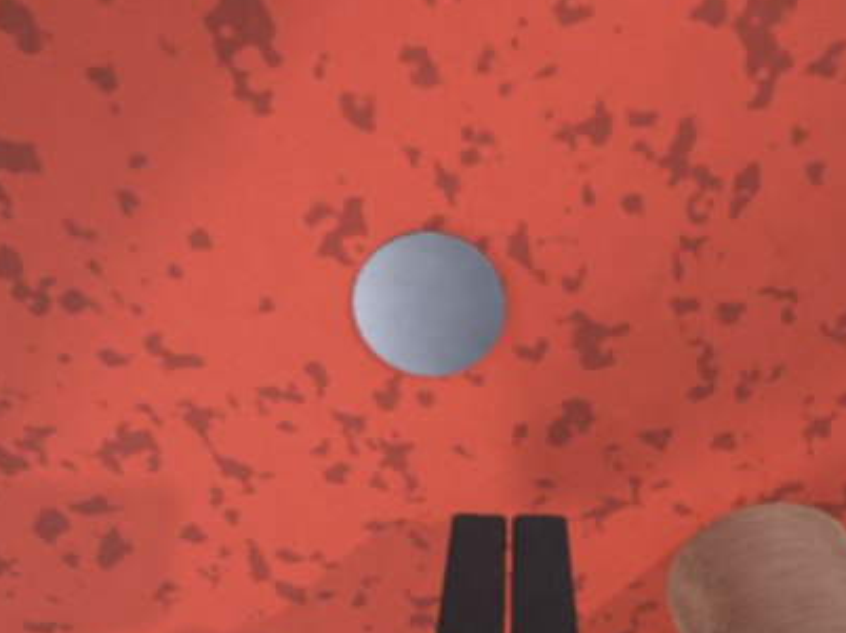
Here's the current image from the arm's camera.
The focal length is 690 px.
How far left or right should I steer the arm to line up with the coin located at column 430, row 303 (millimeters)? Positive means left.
12
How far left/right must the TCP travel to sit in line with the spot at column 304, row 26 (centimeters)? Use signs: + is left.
2.6
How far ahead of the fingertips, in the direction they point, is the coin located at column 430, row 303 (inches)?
0.6
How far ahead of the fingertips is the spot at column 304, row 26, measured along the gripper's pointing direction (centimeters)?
1.5
